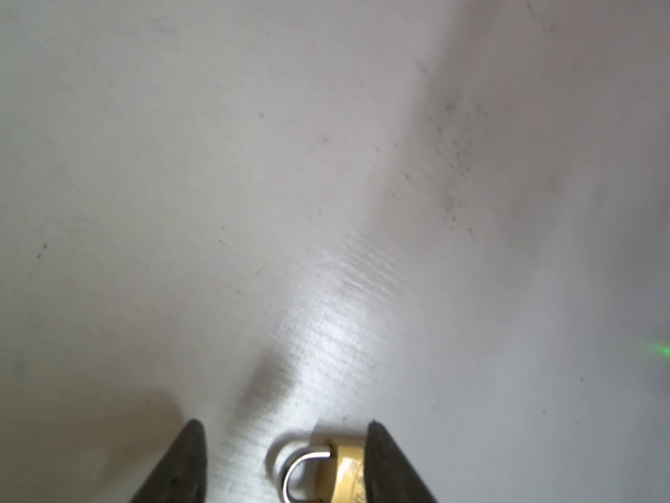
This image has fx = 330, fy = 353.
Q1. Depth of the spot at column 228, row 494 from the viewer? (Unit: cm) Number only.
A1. 10.0

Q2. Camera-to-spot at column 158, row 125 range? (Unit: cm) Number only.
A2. 8.7

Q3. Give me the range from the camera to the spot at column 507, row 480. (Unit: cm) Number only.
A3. 17.3

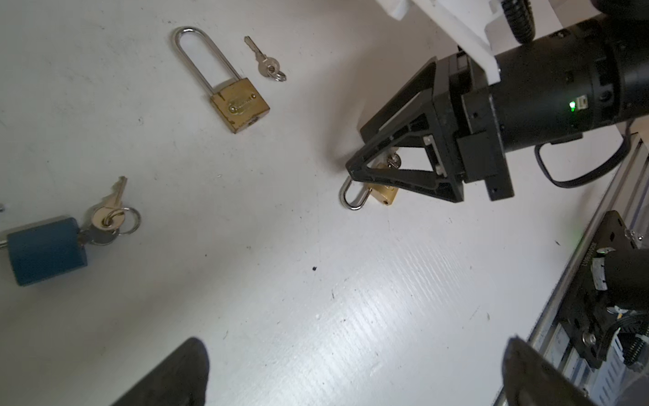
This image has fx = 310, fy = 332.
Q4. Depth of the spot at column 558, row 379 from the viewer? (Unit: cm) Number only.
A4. 7.1

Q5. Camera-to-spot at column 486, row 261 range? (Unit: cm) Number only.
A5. 28.3

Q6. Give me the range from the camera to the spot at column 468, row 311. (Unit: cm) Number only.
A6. 26.5

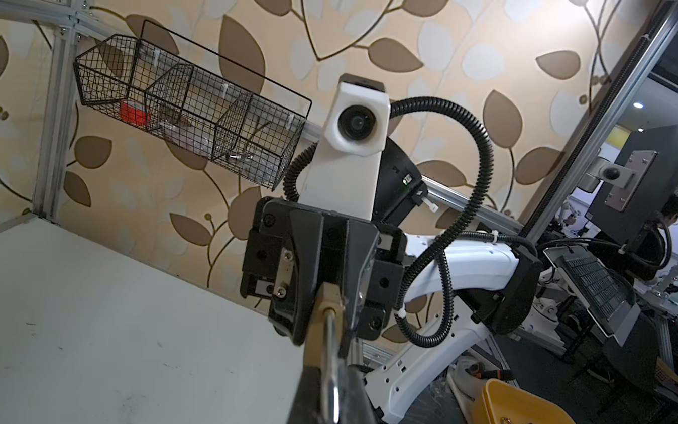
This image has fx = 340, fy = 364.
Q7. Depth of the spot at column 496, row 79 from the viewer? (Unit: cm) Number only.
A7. 66.2

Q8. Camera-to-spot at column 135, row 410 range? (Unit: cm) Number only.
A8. 50.6

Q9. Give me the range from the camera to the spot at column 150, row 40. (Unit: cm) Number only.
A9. 65.5

